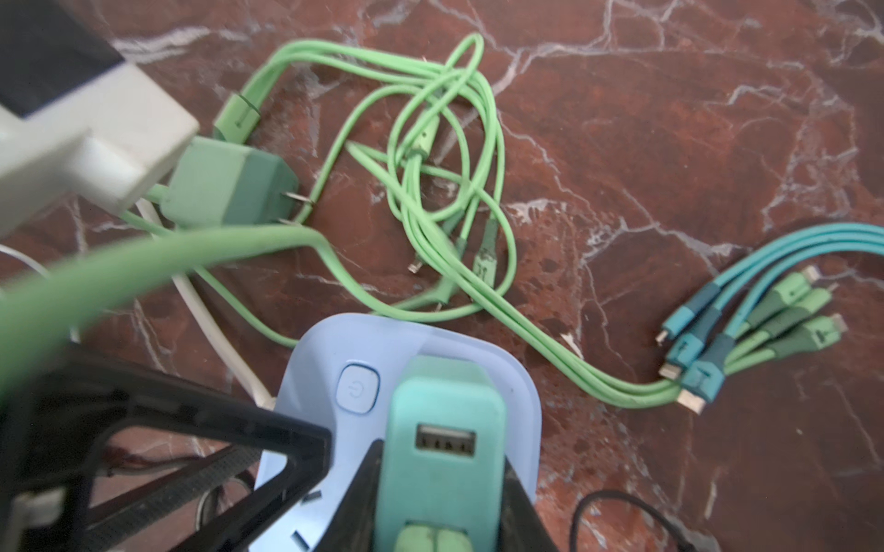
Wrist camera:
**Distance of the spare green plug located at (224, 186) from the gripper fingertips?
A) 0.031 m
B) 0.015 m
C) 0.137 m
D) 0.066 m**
C

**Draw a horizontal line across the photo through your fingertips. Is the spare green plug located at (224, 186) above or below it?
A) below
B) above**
B

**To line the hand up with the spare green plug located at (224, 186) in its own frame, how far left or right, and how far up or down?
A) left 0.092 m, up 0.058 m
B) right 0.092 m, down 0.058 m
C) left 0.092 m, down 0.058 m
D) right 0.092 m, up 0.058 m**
A

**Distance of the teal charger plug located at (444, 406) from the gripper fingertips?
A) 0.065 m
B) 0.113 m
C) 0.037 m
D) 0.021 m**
C

